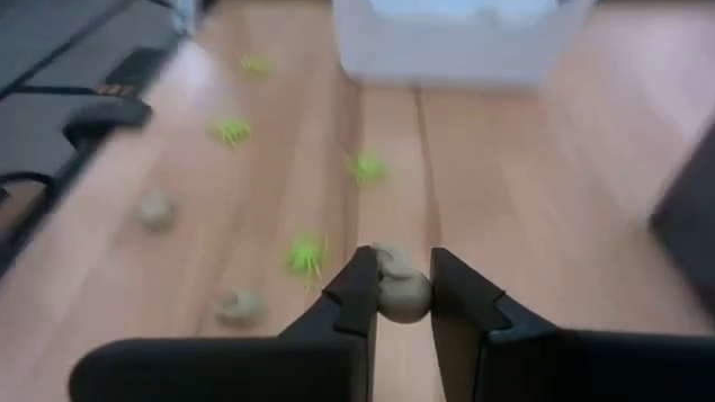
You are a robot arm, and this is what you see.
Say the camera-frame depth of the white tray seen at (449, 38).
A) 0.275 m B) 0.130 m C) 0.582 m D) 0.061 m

A

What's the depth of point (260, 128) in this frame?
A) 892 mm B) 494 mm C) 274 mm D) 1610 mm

C

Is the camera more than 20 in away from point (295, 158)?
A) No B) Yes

A

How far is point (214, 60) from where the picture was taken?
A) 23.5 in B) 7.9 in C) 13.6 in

C

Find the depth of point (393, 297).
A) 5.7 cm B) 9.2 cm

B

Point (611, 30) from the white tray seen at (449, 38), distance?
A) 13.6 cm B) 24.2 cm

B

